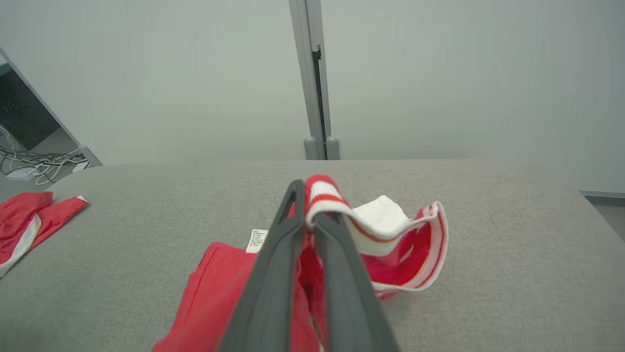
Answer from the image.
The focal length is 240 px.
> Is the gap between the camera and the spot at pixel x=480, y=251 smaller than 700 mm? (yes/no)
yes
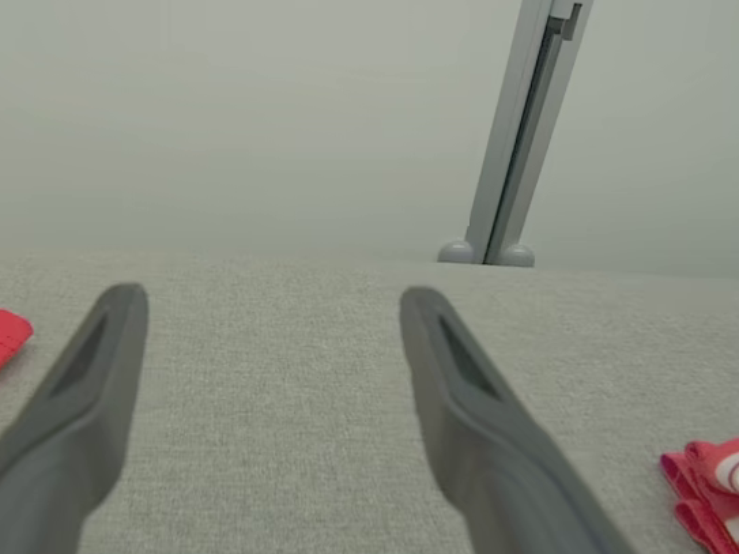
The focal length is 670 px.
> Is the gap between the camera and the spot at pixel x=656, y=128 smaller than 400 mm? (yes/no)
no
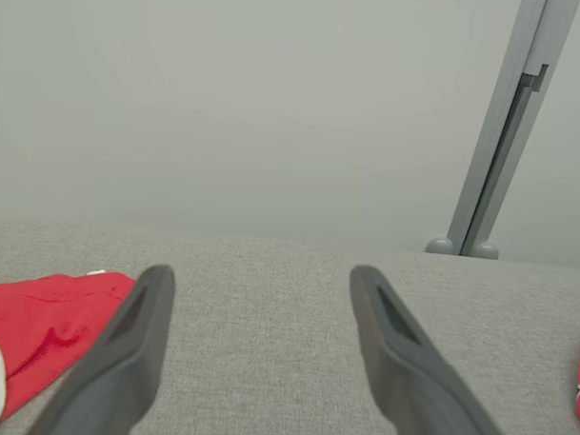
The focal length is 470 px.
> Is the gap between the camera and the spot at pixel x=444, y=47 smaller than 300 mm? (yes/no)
no
